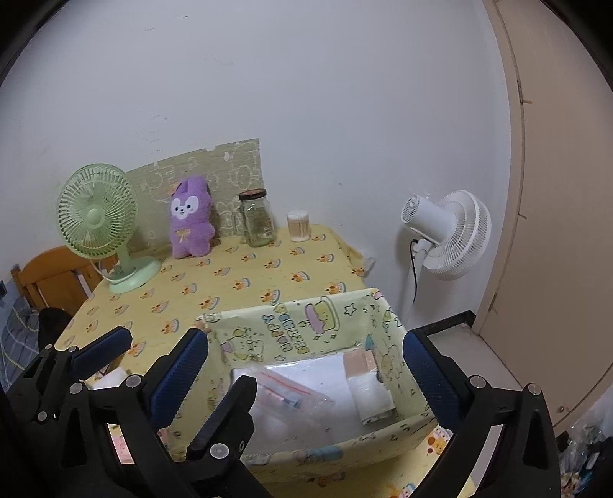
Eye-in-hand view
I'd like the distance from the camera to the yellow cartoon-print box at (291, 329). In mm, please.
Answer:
247
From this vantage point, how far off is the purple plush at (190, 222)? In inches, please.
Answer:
22.2
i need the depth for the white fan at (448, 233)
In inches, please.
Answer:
23.3
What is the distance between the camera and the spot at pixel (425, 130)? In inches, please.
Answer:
24.8
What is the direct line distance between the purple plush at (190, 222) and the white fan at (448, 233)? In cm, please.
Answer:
71.8
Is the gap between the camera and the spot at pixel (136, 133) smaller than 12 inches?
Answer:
no
